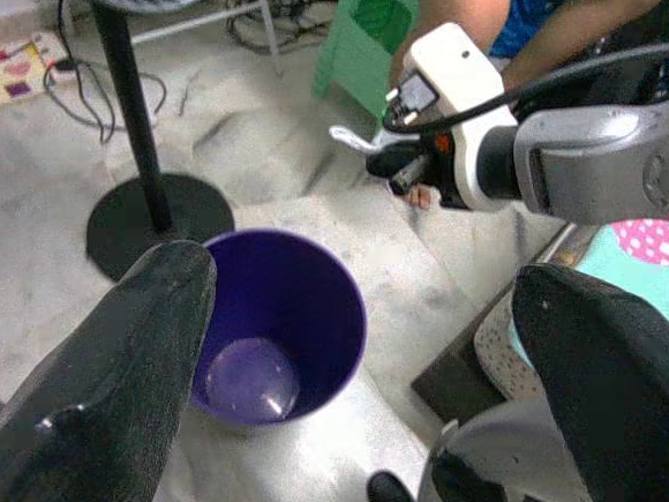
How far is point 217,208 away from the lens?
3.167 feet

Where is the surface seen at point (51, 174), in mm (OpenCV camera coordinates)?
(-578, -156, 953)

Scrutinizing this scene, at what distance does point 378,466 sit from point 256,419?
0.735ft

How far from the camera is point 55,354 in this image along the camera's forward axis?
0.202 feet

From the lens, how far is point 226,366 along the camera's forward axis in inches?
32.35

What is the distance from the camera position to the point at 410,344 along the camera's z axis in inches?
36.90

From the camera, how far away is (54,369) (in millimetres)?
59

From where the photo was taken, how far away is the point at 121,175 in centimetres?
98.4

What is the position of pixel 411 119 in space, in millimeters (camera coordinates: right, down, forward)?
(45, -77, 276)

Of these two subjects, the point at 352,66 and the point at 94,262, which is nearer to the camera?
the point at 94,262

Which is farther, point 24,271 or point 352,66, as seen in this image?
point 352,66

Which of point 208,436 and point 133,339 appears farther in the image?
point 208,436

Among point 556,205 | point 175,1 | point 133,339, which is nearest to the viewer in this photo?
point 133,339

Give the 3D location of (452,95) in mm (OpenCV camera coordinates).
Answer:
(67, -88, 264)

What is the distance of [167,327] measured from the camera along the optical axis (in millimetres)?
73

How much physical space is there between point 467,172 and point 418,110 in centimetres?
4.8

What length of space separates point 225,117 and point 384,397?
73.0cm

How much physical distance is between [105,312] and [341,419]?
32.20 inches

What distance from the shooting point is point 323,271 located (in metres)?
0.69

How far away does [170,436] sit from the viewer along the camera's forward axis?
8.2 centimetres

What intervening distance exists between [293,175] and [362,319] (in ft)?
1.72

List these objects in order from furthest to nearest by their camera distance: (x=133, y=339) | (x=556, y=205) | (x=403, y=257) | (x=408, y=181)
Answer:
(x=403, y=257), (x=408, y=181), (x=556, y=205), (x=133, y=339)

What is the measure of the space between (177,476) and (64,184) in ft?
2.01
